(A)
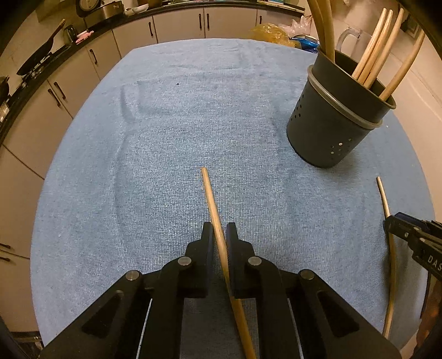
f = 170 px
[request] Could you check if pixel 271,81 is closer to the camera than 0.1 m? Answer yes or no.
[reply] No.
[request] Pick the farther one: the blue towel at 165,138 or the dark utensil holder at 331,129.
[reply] The blue towel.
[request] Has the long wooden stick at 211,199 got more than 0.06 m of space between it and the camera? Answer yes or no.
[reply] Yes.
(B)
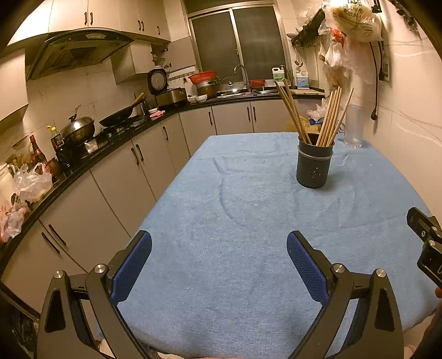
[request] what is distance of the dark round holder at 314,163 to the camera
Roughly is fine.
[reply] 0.30 m.
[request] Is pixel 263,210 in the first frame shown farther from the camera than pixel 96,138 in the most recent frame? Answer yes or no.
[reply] No.
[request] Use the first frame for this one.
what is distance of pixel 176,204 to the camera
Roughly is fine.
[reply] 0.14 m.
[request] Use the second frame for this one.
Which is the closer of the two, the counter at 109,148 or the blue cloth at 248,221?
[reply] The blue cloth.
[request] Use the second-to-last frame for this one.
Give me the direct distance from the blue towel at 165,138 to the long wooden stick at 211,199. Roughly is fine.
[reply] 0.08 m.
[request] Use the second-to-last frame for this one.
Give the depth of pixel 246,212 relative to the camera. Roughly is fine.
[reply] 0.14 m.
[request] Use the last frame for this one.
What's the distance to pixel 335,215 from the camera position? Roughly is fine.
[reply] 0.26 m.
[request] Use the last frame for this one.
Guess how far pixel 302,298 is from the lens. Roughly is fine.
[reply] 0.16 m.
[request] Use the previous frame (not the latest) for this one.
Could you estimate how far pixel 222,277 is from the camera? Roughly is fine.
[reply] 0.12 m.
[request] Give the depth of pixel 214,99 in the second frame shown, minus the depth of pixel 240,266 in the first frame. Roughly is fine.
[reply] 1.43 m.
